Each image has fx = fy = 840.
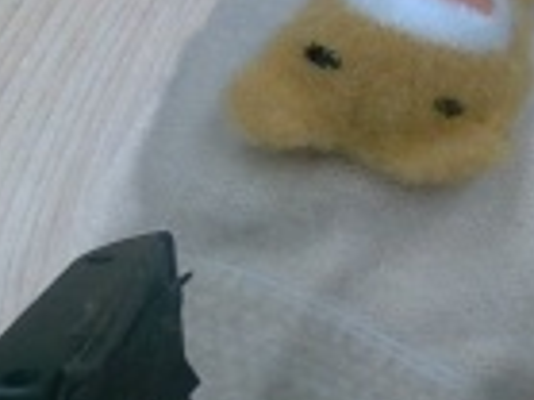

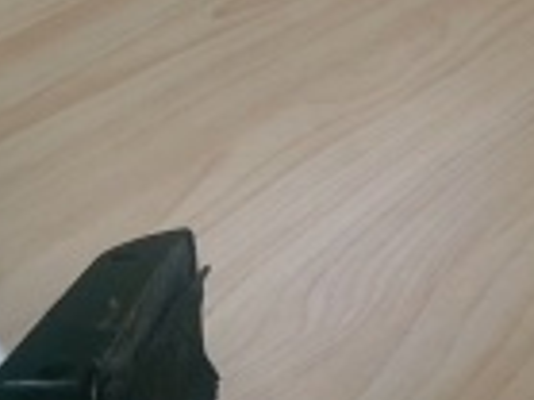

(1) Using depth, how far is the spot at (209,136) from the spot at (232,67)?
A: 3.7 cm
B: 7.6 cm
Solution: A
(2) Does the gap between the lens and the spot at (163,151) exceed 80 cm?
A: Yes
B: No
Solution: B
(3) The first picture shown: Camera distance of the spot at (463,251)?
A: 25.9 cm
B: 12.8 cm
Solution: B
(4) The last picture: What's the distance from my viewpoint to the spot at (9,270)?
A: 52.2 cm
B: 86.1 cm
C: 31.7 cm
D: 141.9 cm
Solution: C
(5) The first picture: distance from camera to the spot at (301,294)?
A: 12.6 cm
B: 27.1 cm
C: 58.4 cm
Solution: A
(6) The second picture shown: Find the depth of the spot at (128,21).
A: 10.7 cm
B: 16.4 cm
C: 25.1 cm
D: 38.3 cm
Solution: D
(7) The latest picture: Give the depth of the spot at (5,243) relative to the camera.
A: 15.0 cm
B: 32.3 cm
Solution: B
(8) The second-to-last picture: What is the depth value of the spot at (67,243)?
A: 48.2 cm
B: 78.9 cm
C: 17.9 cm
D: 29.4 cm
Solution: C
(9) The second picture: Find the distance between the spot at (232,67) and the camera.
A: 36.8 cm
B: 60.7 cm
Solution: A
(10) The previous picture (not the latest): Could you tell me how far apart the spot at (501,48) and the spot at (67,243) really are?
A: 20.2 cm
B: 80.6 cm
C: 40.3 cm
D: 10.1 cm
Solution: D
